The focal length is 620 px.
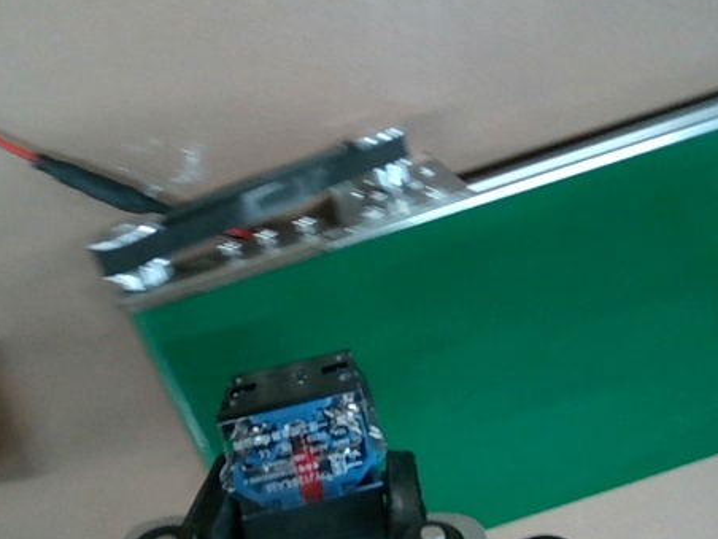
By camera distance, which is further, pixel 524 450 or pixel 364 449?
pixel 524 450

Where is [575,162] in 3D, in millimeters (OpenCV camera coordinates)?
(79, -39, 224)

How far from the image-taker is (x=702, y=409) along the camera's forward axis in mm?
265

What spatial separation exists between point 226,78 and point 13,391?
0.615 ft

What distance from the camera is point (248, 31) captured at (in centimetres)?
25.4

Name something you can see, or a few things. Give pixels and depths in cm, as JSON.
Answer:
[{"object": "button", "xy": [299, 444], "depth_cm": 14.2}]

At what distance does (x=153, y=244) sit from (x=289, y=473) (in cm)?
11.2

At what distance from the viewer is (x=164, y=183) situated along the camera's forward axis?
27.3cm

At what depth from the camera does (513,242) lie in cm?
22.7

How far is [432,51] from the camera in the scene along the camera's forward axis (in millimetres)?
266

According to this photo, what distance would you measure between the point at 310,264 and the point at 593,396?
13.1cm

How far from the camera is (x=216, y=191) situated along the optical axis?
0.910 ft

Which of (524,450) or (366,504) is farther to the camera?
(524,450)

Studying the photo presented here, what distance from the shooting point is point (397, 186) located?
24.6 cm

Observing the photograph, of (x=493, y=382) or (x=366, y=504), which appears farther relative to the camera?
(x=493, y=382)

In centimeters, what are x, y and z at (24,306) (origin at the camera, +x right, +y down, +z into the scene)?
(-15.7, 1.7, 28.7)

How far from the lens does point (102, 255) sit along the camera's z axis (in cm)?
21.7

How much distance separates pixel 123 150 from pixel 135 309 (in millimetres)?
82
